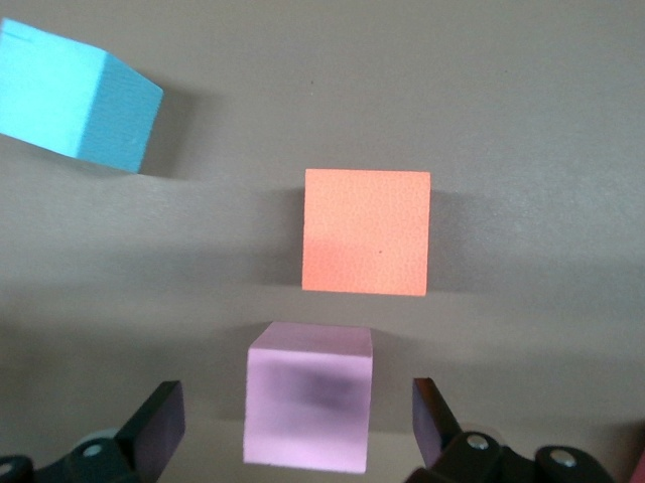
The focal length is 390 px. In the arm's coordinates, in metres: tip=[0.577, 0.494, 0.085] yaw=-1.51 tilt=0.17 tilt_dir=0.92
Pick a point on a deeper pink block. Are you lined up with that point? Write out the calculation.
Deeper pink block: at (307, 371)
Spot straight below the gripper: (307, 368)
Gap right in the picture ~ 0.001 m
Gap up in the picture ~ -0.002 m
Picture right, in the arm's axes = (cos(yaw), sin(yaw)) = (cos(-1.51), sin(-1.51)) = (0.061, -0.998)
Picture up, in the arm's axes = (-sin(yaw), cos(yaw)) = (0.998, 0.061)
Move = gap right * picture right + gap up * picture up = 0.001 * (0.061, -0.998) + (-0.002) * (0.998, 0.061) = (-0.002, -0.001) m
New position = tip + move = (0.577, 0.494) + (-0.002, -0.001) = (0.575, 0.493) m
Distance to move = sqrt((-0.002)**2 + (-0.001)**2) = 0.002 m
Lined up (within 0.02 m)? 0.002 < 0.02, so yes
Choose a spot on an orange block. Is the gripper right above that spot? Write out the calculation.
Orange block: at (366, 216)
Spot straight below the gripper: (307, 368)
Gap right in the picture ~ 0.029 m
Gap up in the picture ~ 0.071 m
Picture right, in the arm's axes = (cos(yaw), sin(yaw)) = (cos(-1.51), sin(-1.51)) = (0.061, -0.998)
Picture up, in the arm's axes = (-sin(yaw), cos(yaw)) = (0.998, 0.061)
Move = gap right * picture right + gap up * picture up = 0.029 * (0.061, -0.998) + 0.071 * (0.998, 0.061) = (0.073, -0.025) m
New position = tip + move = (0.577, 0.494) + (0.073, -0.025) = (0.650, 0.469) m
Distance to move = sqrt(0.073**2 + (-0.025)**2) = 0.077 m
Lined up (within 0.02 m)? 0.077 >= 0.02, so no
